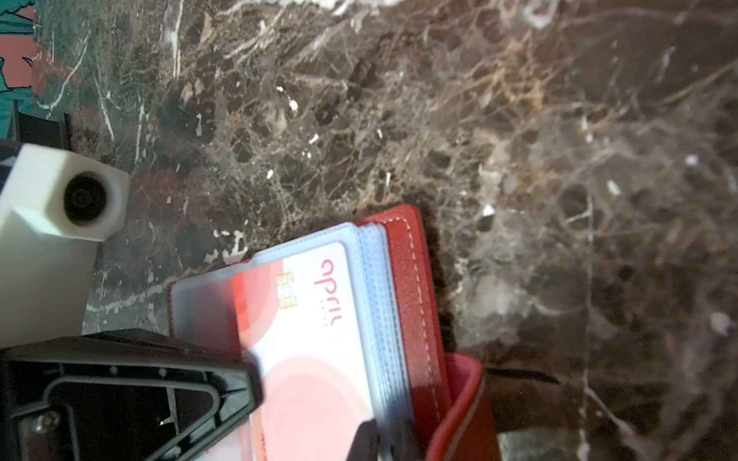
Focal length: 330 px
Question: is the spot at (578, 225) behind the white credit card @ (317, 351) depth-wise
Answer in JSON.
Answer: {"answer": false}

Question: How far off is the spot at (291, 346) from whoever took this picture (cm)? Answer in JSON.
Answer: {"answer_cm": 11.5}

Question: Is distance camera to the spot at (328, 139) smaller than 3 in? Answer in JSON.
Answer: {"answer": false}

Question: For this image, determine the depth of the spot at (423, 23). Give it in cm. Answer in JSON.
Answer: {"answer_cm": 10.5}

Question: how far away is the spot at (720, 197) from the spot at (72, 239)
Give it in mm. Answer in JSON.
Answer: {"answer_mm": 203}

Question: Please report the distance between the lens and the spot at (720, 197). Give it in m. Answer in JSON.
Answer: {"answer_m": 0.061}

